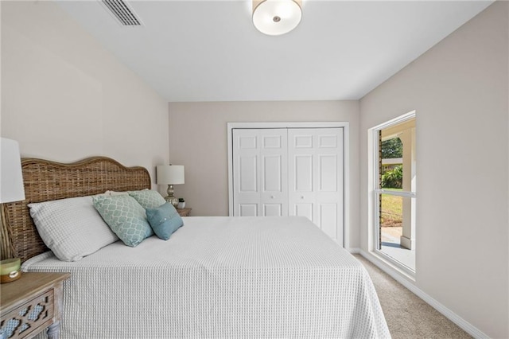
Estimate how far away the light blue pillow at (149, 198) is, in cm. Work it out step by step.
Edges: (127, 192), (166, 201)
Actual size: about 38.1 cm
Size in the image = sqrt((166 - 127)^2 + (201 - 192)^2) = 40 px
Focal length: about 210 px
Distance from the camera = focal length * actual size / size in the image = 210 * 38.1 / 40 = 200.0 cm
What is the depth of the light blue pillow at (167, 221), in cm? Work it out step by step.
Edges: (151, 208), (167, 240)
Actual size: about 28.7 cm
Size in the image = sqrt((167 - 151)^2 + (240 - 208)^2) = 36 px
Distance from the camera = focal length * actual size / size in the image = 210 * 28.7 / 36 = 167.4 cm
